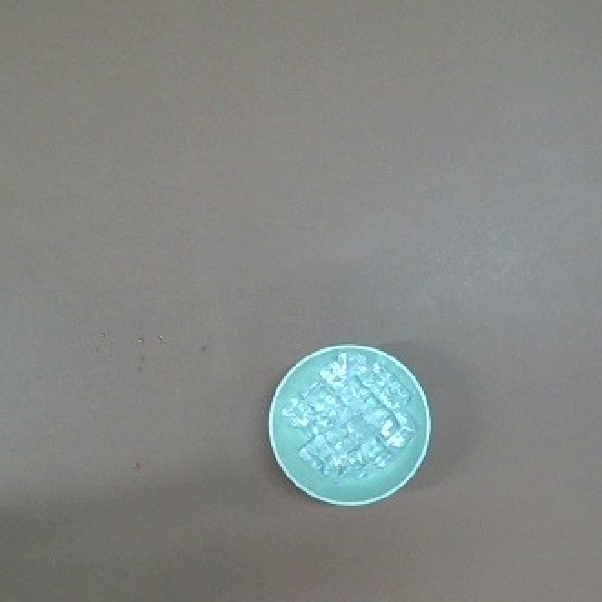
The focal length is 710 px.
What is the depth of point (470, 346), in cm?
62.7
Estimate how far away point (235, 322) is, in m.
0.63
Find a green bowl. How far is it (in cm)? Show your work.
Location: (350, 493)
Opposite edges: (270, 424), (430, 424)
Size in the image = 430 − 270 = 160 px
Real size ≈ 13.5 cm
Distance from the camera = focal length × real size / size in the image = 710 × 13.5 / 160 = 59.9 cm
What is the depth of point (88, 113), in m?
0.61
